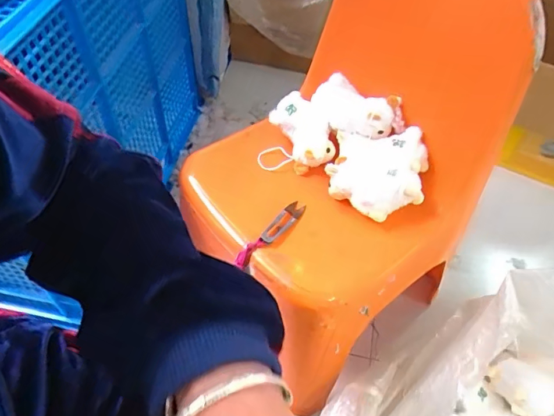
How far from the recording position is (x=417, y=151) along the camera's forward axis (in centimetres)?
61.0

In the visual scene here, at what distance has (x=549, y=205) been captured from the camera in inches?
43.40

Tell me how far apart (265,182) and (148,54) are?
338 millimetres

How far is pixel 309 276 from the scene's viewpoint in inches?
21.69

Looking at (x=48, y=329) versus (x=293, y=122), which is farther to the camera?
(x=293, y=122)

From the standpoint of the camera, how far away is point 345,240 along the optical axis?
1.954ft

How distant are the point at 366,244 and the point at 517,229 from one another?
0.779m

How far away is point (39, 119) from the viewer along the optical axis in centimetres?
29.0

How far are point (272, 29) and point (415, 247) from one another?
2.317 ft

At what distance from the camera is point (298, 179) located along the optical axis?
2.215 ft

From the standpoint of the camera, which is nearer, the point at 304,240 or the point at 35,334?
the point at 35,334

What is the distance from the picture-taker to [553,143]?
1.001 meters

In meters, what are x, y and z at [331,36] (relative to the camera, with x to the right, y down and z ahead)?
(0.133, -0.418, 1.097)

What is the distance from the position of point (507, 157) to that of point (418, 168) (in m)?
0.575

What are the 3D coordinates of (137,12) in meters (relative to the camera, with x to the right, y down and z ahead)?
(-0.234, -0.328, 0.755)

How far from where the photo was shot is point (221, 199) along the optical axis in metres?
0.678

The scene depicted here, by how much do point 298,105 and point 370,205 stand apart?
19.2cm

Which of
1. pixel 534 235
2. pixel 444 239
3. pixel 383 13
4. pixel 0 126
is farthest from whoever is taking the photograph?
pixel 534 235

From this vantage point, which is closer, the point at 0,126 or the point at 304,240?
the point at 0,126

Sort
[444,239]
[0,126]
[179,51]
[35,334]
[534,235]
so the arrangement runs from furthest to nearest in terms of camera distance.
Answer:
[534,235]
[179,51]
[444,239]
[35,334]
[0,126]

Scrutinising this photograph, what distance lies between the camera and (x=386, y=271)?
57.8 cm

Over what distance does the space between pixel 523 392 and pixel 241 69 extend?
1.035m

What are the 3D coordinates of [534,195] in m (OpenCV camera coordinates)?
(0.629, -0.031, 1.098)
